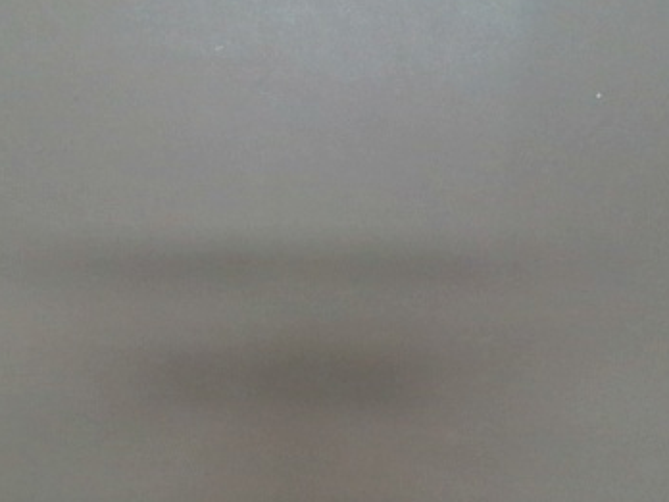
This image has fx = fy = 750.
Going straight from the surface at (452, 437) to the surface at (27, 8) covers 45.7cm.
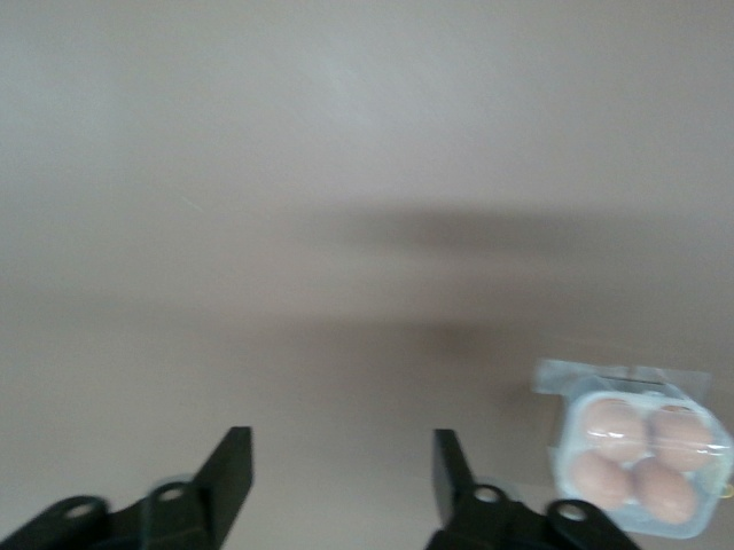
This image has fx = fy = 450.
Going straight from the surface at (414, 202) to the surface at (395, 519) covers 31.0cm.
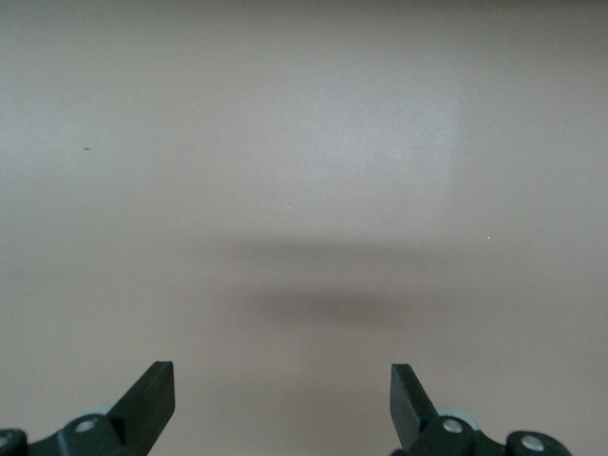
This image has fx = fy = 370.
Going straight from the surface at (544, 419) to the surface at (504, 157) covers 37.5cm.
